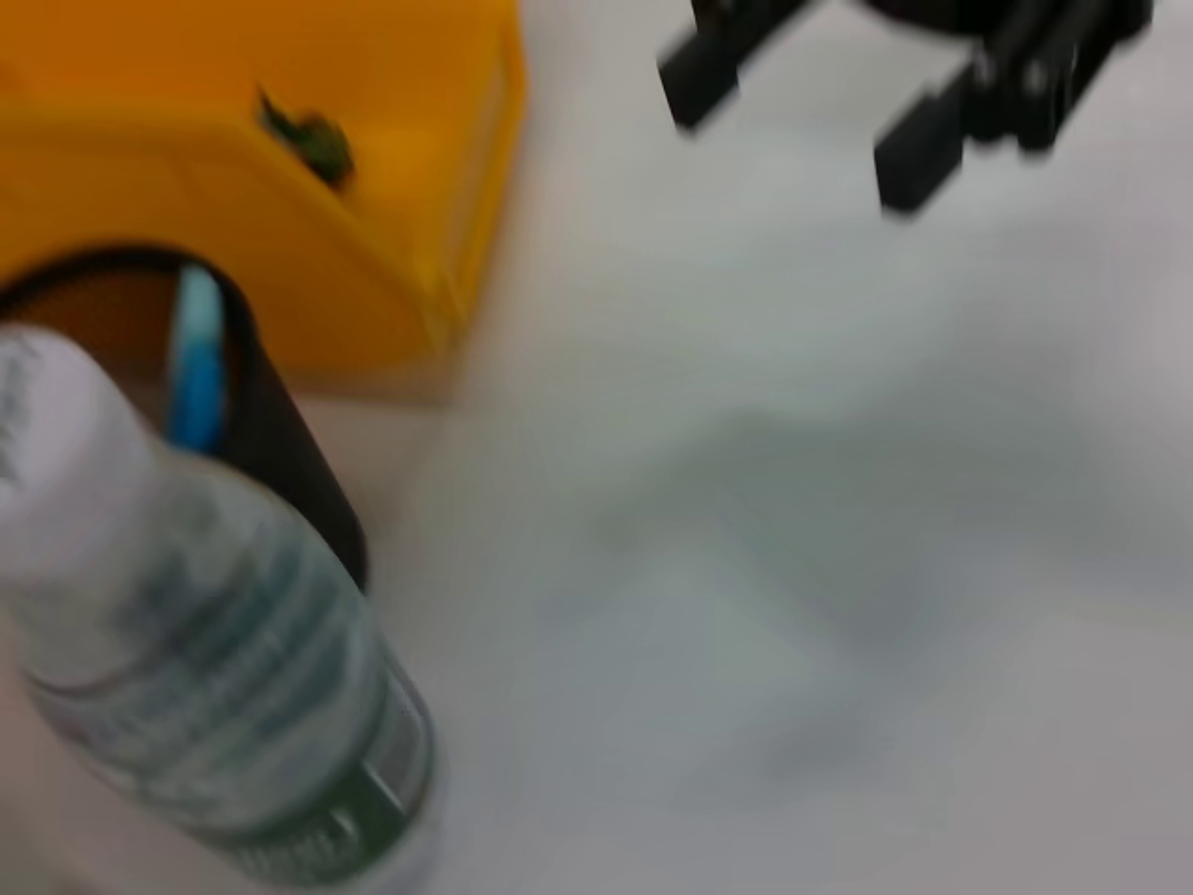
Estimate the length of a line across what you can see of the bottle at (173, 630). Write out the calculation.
Actual span ≈ 5.5 cm
Edges: (80, 755), (276, 494)
Span in pixels = √((276 − 80)² + (755 − 494)²) = 326 px
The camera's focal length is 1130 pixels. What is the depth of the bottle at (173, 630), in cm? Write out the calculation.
Distance = focal length × actual span / span in pixels = 1130 × 5.5 / 326 = 19.1 cm
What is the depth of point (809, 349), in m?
0.355
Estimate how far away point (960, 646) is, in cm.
30.0
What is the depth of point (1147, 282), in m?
0.356
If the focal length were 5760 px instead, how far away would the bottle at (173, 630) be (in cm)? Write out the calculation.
Distance = focal length × actual span / span in pixels = 5760 × 5.5 / 326 = 97.2 cm
